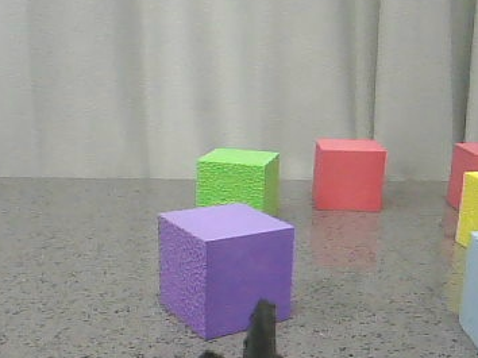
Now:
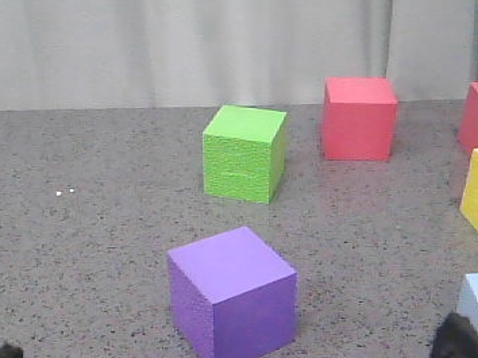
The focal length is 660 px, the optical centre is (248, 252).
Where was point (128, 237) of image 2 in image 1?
[117, 250]
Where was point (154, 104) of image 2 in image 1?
[150, 175]
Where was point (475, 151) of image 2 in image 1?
[467, 175]
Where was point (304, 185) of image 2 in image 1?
[297, 224]
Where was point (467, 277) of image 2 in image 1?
[474, 235]
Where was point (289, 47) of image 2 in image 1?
[280, 124]
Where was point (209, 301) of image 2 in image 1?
[202, 240]
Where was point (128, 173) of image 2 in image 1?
[120, 213]
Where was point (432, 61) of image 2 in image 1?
[416, 141]
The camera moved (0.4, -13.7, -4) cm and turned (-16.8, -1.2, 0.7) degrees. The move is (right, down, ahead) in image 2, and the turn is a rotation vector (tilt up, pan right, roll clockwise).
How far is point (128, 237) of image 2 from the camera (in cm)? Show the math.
Match in image 1: (117, 250)
Lens distortion: small
Without the rotation = (117, 250) rotated by (16.8, 1.2, -0.7) degrees = (125, 53)
Shift in y = 53 − 237 = -184 px
Pixels from centre = 53 − 252 = -199 px
Depth = (focal length × move down − pixels from centre × move ahead) / shift = (660 × (-13.7) − (-199) × (-4)) / (-184) = (-9042 − 796) / (-184) = -9838 / (-184) = 53.5 cm
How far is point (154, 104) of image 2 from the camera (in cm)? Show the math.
Match in image 1: (150, 175)
Lens distortion: small
Without the rotation = (150, 175) rotated by (16.8, 1.2, -0.7) degrees = (154, -32)
Shift in y = -32 − 104 = -136 px
Pixels from centre = -32 − 252 = -284 px
Depth = (focal length × move down − pixels from centre × move ahead) / shift = (660 × (-13.7) − (-284) × (-4)) / (-136) = (-9042 − 1136) / (-136) = -10178 / (-136) = 74.8 cm
